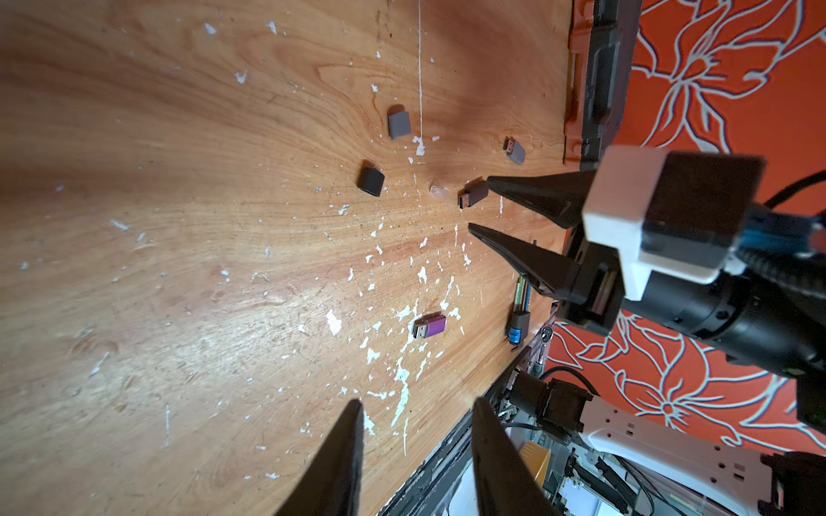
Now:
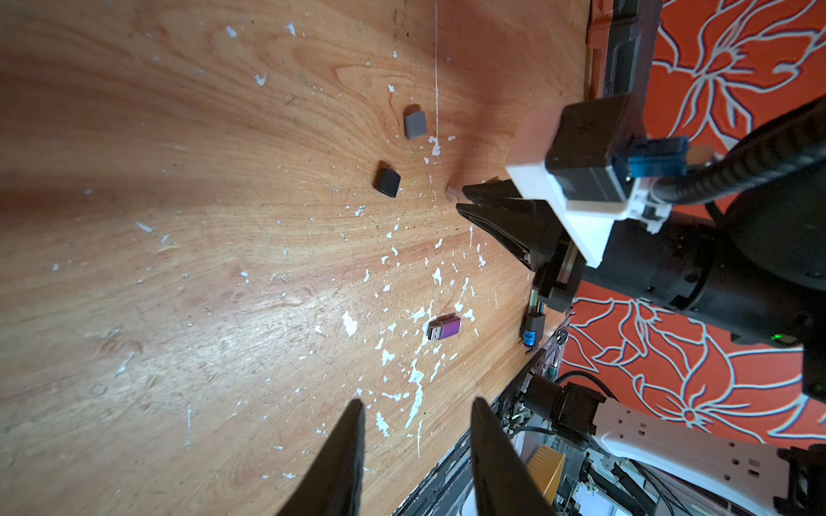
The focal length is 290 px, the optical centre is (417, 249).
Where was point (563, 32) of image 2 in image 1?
[546, 36]
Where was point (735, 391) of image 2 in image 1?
[710, 384]
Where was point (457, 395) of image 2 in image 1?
[443, 393]
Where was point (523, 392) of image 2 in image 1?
[509, 389]
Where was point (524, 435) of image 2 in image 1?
[511, 431]
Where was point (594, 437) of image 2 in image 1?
[580, 434]
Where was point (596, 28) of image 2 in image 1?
[577, 33]
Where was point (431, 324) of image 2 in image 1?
[417, 322]
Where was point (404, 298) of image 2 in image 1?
[389, 296]
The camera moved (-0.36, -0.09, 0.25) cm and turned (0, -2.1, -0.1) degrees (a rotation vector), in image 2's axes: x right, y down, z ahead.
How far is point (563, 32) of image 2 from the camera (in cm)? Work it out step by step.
Same point in image 1: (546, 36)
Lens distortion: small, but non-square pixels can throw off triangulation
Depth ≈ 35.4 cm
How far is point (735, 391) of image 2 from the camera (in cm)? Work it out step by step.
Same point in image 1: (710, 384)
Lens distortion: small
Without the rotation = (710, 384) rotated by (0, 2.1, 0.1) degrees = (732, 390)
Shift in x = 732 - 735 = -3 px, too small to triangulate
Depth ≈ 59.5 cm
